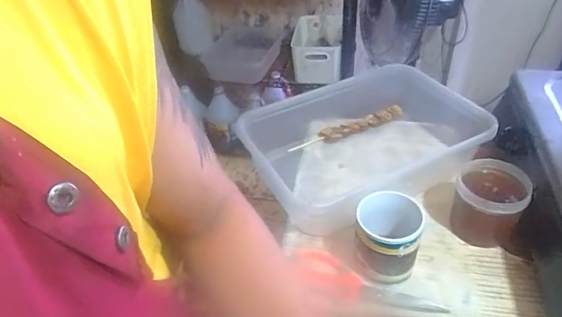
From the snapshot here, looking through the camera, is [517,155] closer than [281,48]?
Yes

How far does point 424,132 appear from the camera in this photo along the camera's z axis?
0.781 m

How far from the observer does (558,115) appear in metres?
0.636

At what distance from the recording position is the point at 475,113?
27.19 inches

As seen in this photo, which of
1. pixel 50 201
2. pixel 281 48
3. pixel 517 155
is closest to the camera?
pixel 50 201

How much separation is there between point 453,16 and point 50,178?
1.691 metres

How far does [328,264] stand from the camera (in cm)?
58.5

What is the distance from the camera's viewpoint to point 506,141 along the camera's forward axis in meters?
0.656

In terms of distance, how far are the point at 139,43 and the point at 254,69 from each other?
1.591m

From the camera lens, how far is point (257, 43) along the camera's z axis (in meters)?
2.080

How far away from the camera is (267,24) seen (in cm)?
202.3

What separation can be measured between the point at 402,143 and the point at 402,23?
3.060 ft

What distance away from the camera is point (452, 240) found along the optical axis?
59.7cm

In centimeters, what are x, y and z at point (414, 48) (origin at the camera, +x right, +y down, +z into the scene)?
(48.3, -40.0, 153.3)

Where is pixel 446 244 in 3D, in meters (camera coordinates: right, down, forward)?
(0.231, 0.120, 0.590)

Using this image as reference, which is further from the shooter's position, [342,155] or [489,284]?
[342,155]

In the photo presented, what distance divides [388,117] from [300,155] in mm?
199

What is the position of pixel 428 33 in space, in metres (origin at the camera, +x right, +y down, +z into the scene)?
(0.606, -0.512, 1.741)

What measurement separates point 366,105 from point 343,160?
0.738 feet

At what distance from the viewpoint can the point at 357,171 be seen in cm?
71.1

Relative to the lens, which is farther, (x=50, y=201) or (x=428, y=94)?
(x=428, y=94)

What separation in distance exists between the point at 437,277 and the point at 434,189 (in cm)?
15.2

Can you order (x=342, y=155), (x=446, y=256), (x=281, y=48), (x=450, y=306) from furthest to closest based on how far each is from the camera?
(x=281, y=48), (x=342, y=155), (x=446, y=256), (x=450, y=306)
